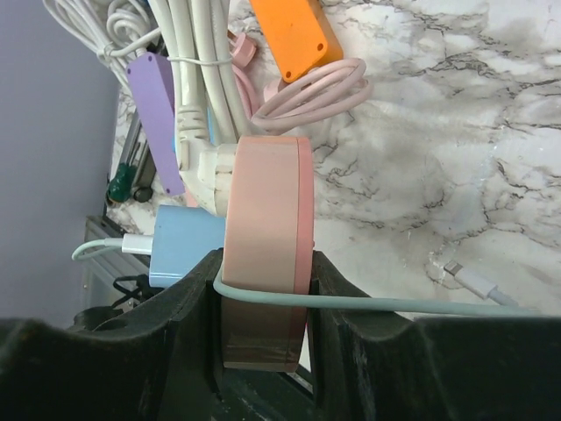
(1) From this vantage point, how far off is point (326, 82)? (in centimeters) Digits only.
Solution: 26.3
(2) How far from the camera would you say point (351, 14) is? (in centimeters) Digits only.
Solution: 29.4
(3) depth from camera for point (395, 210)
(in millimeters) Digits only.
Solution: 285
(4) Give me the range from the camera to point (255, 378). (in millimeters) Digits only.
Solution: 402
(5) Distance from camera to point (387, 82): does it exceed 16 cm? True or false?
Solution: True
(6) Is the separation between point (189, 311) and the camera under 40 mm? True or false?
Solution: False
